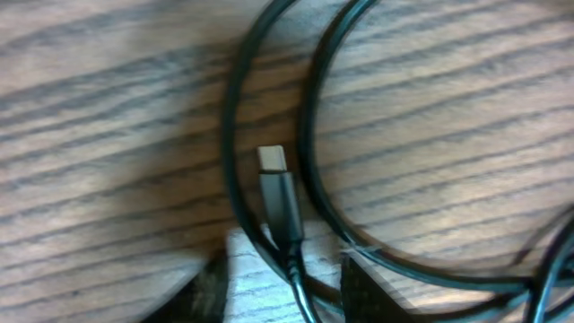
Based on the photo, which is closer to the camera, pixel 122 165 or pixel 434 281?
pixel 122 165

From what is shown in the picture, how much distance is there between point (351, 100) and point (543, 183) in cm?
7.7

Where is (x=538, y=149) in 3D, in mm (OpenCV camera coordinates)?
(83, -4, 96)

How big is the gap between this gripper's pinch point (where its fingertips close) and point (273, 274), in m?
0.007

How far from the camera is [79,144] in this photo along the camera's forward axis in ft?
0.264

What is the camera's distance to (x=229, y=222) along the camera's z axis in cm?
9.2

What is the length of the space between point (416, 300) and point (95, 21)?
136mm

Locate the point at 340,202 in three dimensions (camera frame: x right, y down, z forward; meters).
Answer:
(0.017, 0.013, 0.094)

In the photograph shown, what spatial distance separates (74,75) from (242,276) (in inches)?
3.03

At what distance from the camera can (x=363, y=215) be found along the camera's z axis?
96 mm

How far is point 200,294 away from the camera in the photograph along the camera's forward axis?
6.4cm

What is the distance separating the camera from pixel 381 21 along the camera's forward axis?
0.259ft

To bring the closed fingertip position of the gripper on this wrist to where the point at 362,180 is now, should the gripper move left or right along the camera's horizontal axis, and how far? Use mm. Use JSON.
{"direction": "right", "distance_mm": 25}

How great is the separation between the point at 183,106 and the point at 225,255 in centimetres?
4.5

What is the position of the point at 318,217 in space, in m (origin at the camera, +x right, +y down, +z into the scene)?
(0.010, 0.018, 0.095)

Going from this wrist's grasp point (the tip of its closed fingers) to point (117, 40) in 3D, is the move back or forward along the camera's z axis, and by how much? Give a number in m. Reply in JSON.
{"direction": "back", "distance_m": 0.021}

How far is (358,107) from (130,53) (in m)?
0.063

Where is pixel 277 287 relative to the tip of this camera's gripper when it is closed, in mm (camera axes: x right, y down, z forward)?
(-3, 10, 6)

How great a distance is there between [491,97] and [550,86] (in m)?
0.019

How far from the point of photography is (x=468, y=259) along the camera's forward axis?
0.350 feet

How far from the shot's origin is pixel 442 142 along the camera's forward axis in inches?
3.60

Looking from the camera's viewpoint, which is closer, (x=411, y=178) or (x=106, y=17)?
(x=106, y=17)

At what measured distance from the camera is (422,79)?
0.278 ft

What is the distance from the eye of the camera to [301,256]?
94 millimetres

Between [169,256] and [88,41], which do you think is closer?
[88,41]
